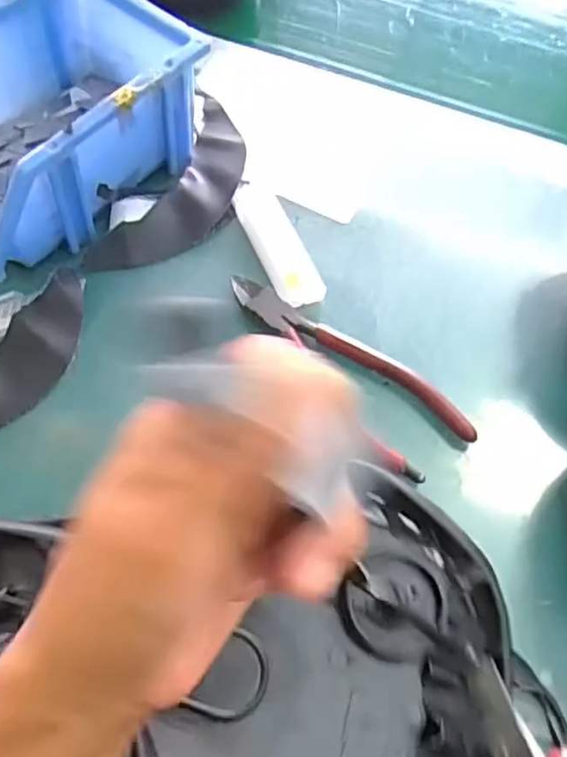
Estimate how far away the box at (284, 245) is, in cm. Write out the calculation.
Opposite edges: (244, 183), (309, 304)
Actual size across the line of sight ≈ 8.3 cm
Apparent size = √((309 - 244)² + (304 - 183)²) = 137 px
Focal length ≈ 650 px
Distance from the camera = focal length × actual size / apparent size = 650 × 8.3 / 137 = 39.4 cm
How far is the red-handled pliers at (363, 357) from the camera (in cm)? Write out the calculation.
Opposite edges: (232, 287), (423, 480)
Actual size across the line of sight ≈ 15.2 cm
Apparent size = √((423 - 232)² + (480 - 287)²) = 272 px
Distance from the camera = focal length × actual size / apparent size = 650 × 15.2 / 272 = 36.3 cm
